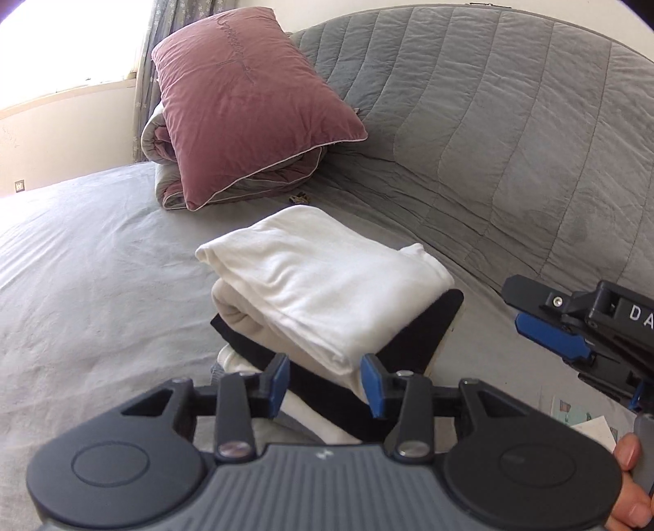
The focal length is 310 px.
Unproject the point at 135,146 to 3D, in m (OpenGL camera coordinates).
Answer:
(-1.276, 0.957, -1.614)

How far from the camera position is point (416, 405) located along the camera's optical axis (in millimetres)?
79

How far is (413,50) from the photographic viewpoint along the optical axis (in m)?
0.61

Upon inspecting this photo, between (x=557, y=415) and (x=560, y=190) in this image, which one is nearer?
(x=557, y=415)

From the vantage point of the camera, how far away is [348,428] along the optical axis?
0.748 ft

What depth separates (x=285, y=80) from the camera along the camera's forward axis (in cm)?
51.7

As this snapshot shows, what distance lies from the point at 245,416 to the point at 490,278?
565 mm

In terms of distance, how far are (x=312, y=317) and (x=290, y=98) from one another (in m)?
0.51

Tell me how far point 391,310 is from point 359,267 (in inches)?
2.19

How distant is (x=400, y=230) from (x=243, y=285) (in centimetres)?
52.0

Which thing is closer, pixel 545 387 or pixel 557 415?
pixel 557 415

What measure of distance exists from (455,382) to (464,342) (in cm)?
8.3

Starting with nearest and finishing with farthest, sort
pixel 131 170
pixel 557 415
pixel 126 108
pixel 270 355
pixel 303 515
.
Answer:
pixel 303 515, pixel 270 355, pixel 557 415, pixel 131 170, pixel 126 108

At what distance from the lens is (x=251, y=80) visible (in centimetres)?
51.0

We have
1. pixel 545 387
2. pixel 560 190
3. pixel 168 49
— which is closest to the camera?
pixel 545 387

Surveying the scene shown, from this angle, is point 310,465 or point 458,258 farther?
point 458,258

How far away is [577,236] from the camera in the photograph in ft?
1.25

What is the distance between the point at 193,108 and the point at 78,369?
53.6 cm

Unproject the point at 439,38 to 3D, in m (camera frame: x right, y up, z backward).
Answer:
(0.291, 0.631, -0.538)

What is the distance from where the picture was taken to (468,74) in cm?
51.2

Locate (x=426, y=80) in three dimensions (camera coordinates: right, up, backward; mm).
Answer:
(252, 509, -594)

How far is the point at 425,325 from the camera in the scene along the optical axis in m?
0.23

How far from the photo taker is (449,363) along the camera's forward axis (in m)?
0.38
